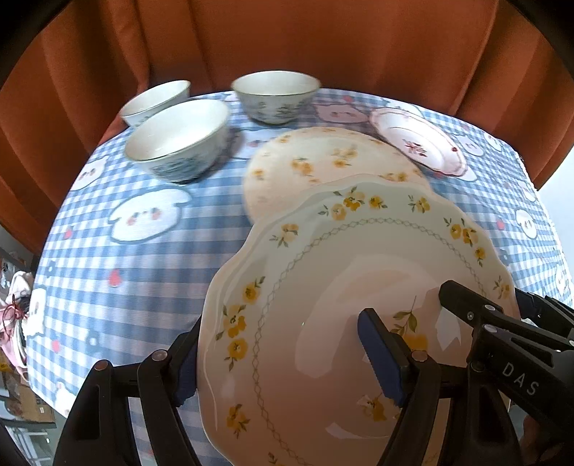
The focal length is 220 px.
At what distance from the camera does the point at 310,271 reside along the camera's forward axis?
4.61 inches

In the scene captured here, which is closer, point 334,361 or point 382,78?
point 334,361

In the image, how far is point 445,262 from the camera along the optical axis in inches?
4.88

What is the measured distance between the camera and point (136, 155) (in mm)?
197

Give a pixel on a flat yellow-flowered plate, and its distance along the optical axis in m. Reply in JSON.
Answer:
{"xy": [323, 161], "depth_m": 0.254}

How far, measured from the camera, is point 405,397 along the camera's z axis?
5.0cm

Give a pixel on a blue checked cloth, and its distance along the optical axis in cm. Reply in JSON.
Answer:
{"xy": [142, 270], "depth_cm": 18.8}

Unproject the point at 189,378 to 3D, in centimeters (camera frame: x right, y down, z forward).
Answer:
(-3.7, 5.4, 6.4)

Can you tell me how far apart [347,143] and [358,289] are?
0.20 metres

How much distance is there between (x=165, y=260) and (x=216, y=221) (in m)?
0.07

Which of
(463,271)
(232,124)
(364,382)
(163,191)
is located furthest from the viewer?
(232,124)

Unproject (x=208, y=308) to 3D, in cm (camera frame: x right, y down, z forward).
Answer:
(-3.2, 3.1, 8.3)

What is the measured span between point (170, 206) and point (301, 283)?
0.630ft

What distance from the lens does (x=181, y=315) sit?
0.17 m

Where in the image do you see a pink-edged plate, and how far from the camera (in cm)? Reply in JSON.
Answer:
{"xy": [417, 143], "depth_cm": 31.1}

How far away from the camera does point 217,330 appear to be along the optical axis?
0.264 ft

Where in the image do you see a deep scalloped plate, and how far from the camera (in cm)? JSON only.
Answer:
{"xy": [341, 270], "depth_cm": 12.3}

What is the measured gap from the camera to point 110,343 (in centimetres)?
14.5

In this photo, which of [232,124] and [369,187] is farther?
[232,124]

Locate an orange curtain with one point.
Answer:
(323, 42)

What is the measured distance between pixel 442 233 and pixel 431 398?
11.6 cm

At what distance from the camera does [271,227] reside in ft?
0.34
